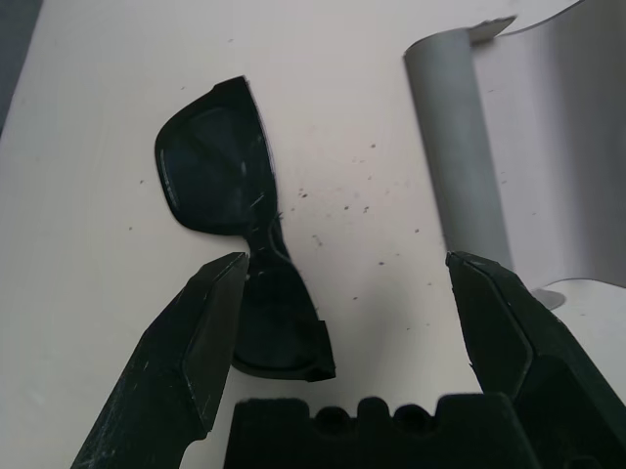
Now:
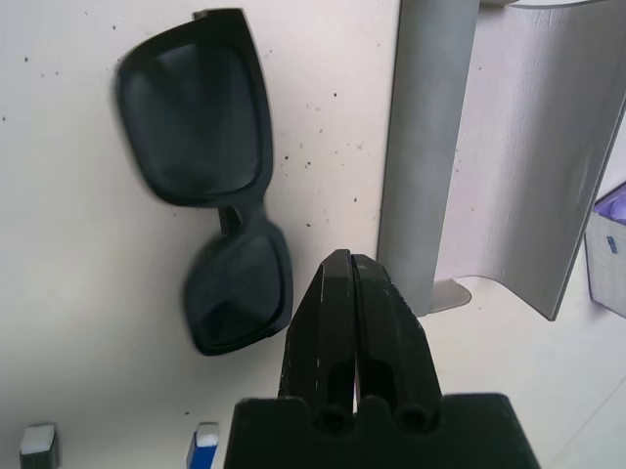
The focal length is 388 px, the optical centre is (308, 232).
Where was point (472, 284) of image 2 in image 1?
[564, 288]
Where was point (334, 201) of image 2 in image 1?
[398, 236]
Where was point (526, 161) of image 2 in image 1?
[570, 155]
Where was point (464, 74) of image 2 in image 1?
[476, 95]
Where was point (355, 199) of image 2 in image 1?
[417, 230]
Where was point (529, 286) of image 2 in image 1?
out of view
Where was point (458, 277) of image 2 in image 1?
[545, 285]
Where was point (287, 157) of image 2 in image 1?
[346, 208]
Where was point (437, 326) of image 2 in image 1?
hidden
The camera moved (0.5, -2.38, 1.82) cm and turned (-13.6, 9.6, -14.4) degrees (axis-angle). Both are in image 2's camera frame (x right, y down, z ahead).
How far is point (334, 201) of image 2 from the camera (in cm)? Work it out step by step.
Match in image 1: (398, 236)
Lens distortion: small
Without the rotation = (398, 236) rotated by (13.6, -9.6, 14.4) degrees = (341, 159)
Parallax in y = 159 − 201 = -42 px
Pixels from centre = 159 − 232 = -73 px
Depth = (focal length × move down − pixels from centre × move ahead) ÷ parallax = (388 × (-2.38) − (-73) × 1.82) ÷ (-42) = (-923.44 − (-132.86)) ÷ (-42) = -790.58 ÷ (-42) = 18.8 cm
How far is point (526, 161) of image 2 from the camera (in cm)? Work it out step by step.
Match in image 1: (570, 155)
Lens distortion: small
Without the rotation = (570, 155) rotated by (13.6, -9.6, 14.4) degrees = (517, 126)
Parallax in y = 126 − 161 = -35 px
Pixels from centre = 126 − 232 = -106 px
Depth = (focal length × move down − pixels from centre × move ahead) ÷ parallax = (388 × (-2.38) − (-106) × 1.82) ÷ (-35) = (-923.44 − (-192.92)) ÷ (-35) = -730.52 ÷ (-35) = 20.9 cm
